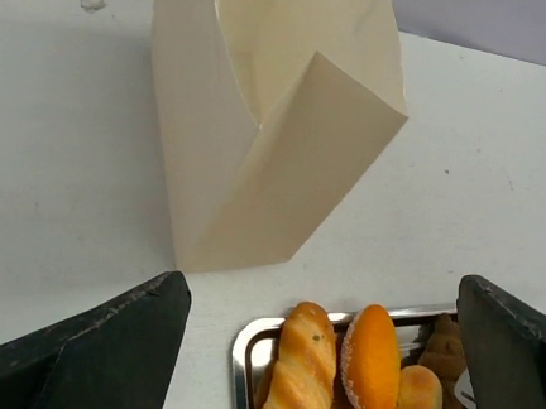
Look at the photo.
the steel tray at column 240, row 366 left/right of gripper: left
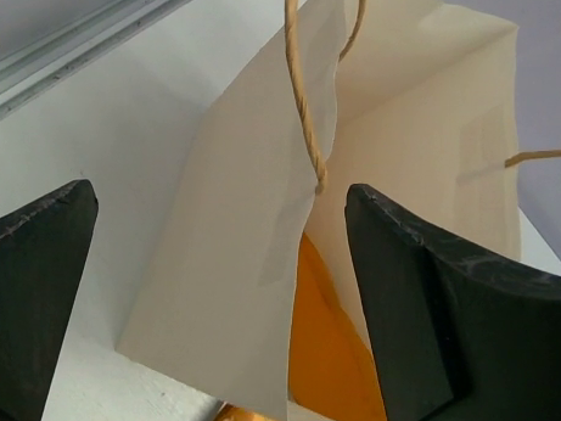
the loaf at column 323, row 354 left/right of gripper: right
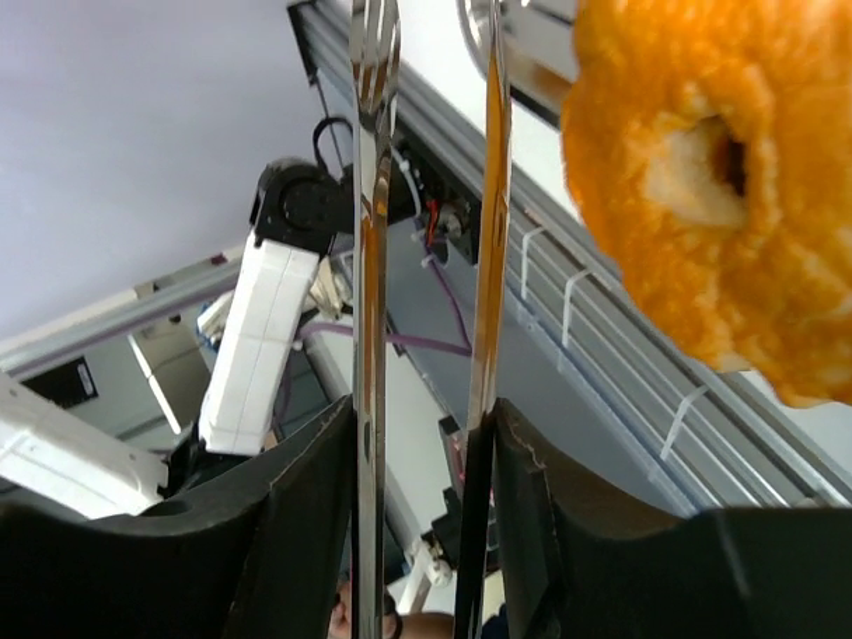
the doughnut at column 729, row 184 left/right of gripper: right
